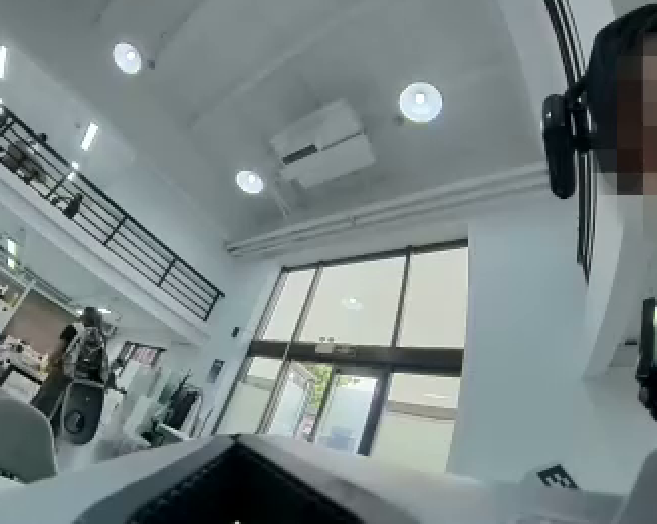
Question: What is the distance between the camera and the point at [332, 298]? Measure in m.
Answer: about 5.46 metres

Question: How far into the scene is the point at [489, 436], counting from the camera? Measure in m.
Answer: about 2.82 metres

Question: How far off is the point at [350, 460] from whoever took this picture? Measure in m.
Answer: about 0.08 metres

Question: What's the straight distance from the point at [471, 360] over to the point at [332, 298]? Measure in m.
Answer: about 2.63 metres

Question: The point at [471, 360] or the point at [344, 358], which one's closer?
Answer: the point at [471, 360]

